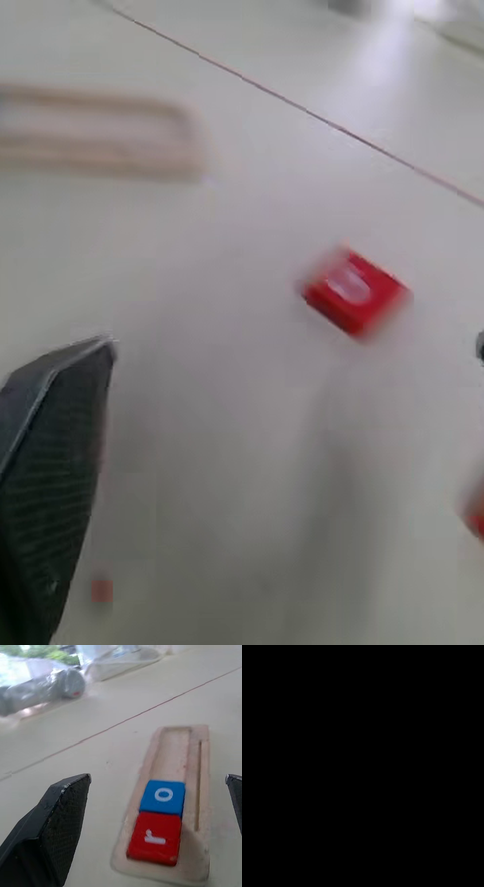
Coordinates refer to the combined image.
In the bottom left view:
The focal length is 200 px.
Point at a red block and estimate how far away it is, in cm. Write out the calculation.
Location: (154, 838)
Edges: (151, 861), (159, 814)
Apparent span = sqrt((159 - 151)**2 + (861 - 814)**2) = 48 px
Real span ~ 3.3 cm
Depth = focal length * real span / apparent span = 200 * 3.3 / 48 = 13.8 cm
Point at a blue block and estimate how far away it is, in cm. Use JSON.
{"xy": [163, 796], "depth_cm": 16.0}
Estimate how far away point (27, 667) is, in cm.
37.0
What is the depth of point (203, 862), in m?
0.12
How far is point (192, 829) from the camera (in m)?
0.14
